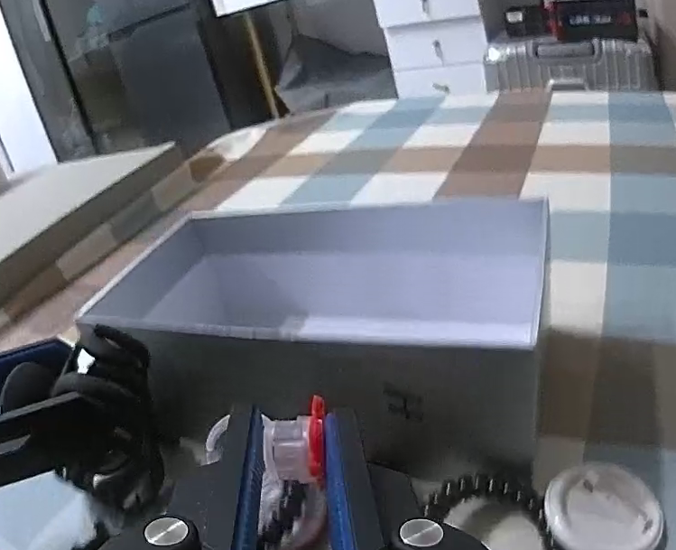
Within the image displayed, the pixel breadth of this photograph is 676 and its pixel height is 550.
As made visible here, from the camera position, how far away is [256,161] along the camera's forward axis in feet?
1.87

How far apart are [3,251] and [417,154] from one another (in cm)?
36.6

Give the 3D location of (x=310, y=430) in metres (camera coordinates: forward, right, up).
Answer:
(0.117, -0.006, -0.033)

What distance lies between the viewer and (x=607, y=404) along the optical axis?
199 millimetres

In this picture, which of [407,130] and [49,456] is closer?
[49,456]

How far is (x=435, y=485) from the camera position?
0.18 meters

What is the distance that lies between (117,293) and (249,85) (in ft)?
6.84

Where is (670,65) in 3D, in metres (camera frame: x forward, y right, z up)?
(1.313, 0.965, 0.596)

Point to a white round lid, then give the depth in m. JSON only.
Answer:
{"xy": [604, 508], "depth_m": 0.153}

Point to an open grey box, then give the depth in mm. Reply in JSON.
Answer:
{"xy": [352, 302], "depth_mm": 280}

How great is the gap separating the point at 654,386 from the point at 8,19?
3.13m

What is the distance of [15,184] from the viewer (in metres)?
0.62

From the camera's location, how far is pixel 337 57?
7.165 feet

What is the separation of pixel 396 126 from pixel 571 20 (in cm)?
101.5

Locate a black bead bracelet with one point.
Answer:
(486,486)

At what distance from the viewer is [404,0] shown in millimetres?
1615

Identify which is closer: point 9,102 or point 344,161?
point 344,161

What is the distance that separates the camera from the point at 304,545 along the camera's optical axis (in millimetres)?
172

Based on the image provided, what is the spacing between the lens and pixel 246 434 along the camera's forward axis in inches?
4.10

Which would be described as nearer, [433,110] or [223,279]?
[223,279]
